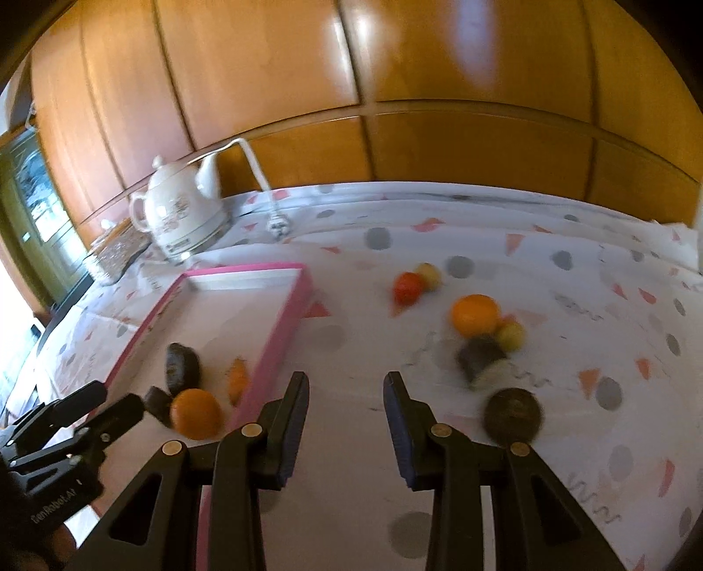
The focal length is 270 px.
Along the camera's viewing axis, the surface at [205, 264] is 0.362 m out.
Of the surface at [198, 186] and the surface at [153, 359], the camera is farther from the surface at [198, 186].
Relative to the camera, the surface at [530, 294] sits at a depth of 0.224 m.
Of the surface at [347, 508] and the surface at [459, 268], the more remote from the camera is the surface at [459, 268].
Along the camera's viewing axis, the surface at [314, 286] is 0.281 m out.
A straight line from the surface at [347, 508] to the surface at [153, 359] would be 0.253 m long.
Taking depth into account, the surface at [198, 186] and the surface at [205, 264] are 0.145 m apart.
